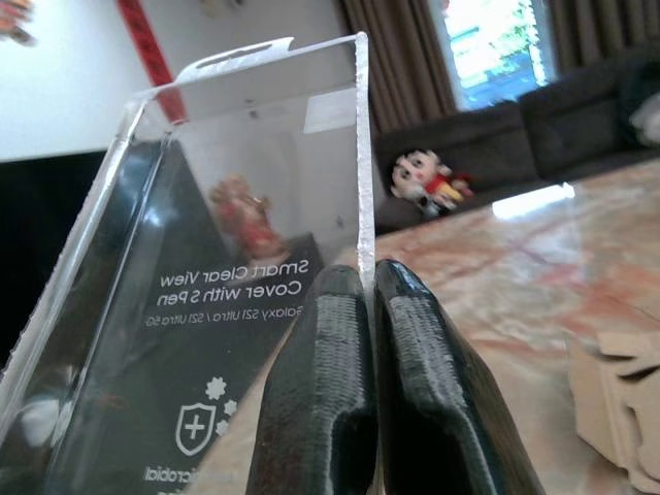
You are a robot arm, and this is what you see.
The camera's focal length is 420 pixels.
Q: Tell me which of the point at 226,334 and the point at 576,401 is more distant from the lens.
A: The point at 576,401.
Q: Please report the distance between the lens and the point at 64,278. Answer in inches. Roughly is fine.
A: 5 in.
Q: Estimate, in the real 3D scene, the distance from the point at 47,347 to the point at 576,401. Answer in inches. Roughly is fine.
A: 12 in.
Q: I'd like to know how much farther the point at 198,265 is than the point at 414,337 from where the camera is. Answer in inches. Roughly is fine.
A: 3 in.
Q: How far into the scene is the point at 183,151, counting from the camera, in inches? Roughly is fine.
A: 6 in.
